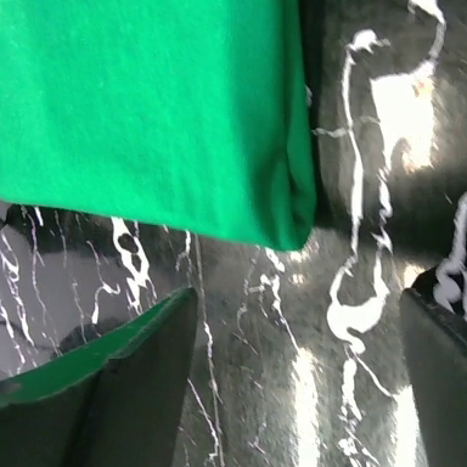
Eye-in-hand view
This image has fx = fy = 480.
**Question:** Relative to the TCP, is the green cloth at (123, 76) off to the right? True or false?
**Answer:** False

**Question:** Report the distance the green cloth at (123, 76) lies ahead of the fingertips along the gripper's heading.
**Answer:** 7.4 cm

